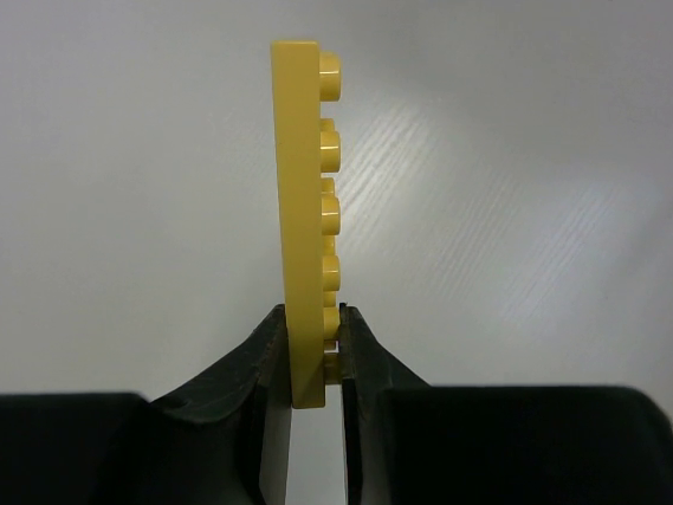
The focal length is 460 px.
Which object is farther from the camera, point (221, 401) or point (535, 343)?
point (535, 343)

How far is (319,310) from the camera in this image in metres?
0.121

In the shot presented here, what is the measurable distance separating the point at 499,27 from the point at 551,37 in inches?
1.46

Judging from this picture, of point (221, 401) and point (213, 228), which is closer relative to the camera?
point (221, 401)

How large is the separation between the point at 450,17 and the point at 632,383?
0.912 ft

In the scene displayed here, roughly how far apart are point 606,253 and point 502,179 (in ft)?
0.288

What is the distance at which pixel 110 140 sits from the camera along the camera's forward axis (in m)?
0.301

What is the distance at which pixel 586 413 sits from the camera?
3.2cm

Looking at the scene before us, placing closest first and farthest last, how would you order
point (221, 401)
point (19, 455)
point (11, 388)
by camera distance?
point (19, 455), point (221, 401), point (11, 388)

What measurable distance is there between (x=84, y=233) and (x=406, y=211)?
21.0 cm

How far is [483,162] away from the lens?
312 millimetres

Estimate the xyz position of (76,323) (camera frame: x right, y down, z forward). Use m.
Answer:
(-0.167, 0.046, 0.296)

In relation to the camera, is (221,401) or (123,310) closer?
(221,401)

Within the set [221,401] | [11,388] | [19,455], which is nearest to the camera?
[19,455]

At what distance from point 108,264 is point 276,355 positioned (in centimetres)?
23.9

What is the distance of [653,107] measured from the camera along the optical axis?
0.319 metres

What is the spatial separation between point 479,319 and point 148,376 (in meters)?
0.219

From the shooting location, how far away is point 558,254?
31.1 centimetres

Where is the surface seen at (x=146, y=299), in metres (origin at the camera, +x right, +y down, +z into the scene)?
(-0.123, 0.031, 0.298)

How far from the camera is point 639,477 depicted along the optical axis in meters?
0.030

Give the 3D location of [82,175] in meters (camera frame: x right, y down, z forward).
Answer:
(-0.165, -0.050, 0.299)

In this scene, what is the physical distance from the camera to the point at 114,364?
0.970ft

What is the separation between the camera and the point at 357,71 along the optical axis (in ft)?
1.019
